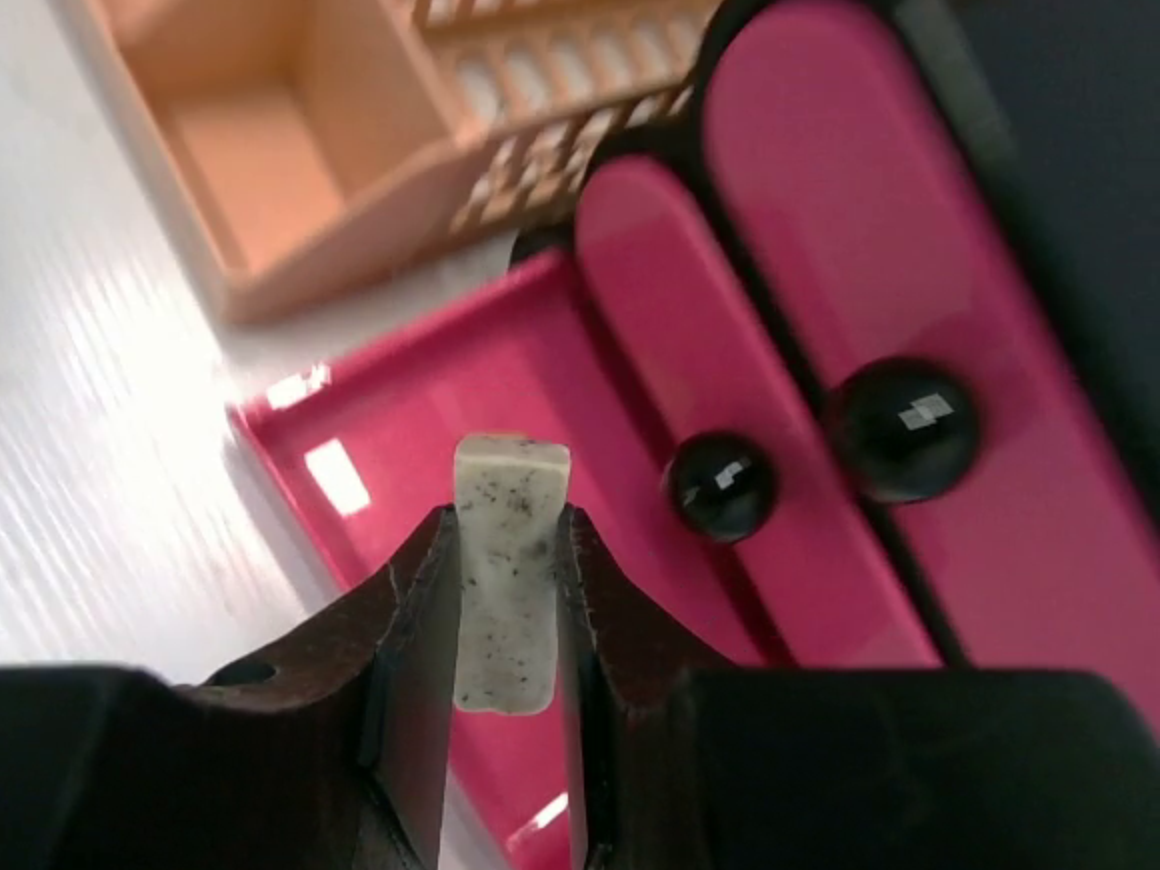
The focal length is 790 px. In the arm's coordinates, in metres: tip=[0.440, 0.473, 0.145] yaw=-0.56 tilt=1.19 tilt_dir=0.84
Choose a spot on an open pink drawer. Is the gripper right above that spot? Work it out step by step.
Open pink drawer: pixel (411, 399)
Spot straight below the gripper: (507, 521)
Gap right in the picture ~ 0.007 m, after correcting for the viewing angle (in raw pixels, the point is left of the landing spot)
Gap up in the picture ~ 0.059 m
Picture right, in the arm's axes = (cos(yaw), sin(yaw)) = (cos(-0.56), sin(-0.56)) = (0.847, -0.531)
Picture up, in the arm's axes = (-sin(yaw), cos(yaw)) = (0.531, 0.847)
Move = gap right * picture right + gap up * picture up = 0.007 * (0.847, -0.531) + 0.059 * (0.531, 0.847) = (0.037, 0.046) m
New position = tip + move = (0.440, 0.473) + (0.037, 0.046) = (0.477, 0.519) m
Distance to move = sqrt(0.037**2 + 0.046**2) = 0.059 m
Lined up (within 0.02 m)? 0.059 >= 0.02, so no
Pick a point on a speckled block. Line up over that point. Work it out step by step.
Speckled block: pixel (511, 611)
Spot straight below the gripper: (507, 521)
Gap right in the picture ~ 0.000 m
Gap up in the picture ~ -0.017 m
Picture right, in the arm's axes = (cos(yaw), sin(yaw)) = (cos(-0.56), sin(-0.56)) = (0.847, -0.531)
Picture up, in the arm's axes = (-sin(yaw), cos(yaw)) = (0.531, 0.847)
Move = gap right * picture right + gap up * picture up = 0.000 * (0.847, -0.531) + (-0.017) * (0.531, 0.847) = (-0.009, -0.014) m
New position = tip + move = (0.440, 0.473) + (-0.009, -0.014) = (0.431, 0.459) m
Distance to move = sqrt((-0.009)**2 + (-0.014)**2) = 0.017 m
Lined up to begin with (within 0.02 m)? 0.017 < 0.02, so yes
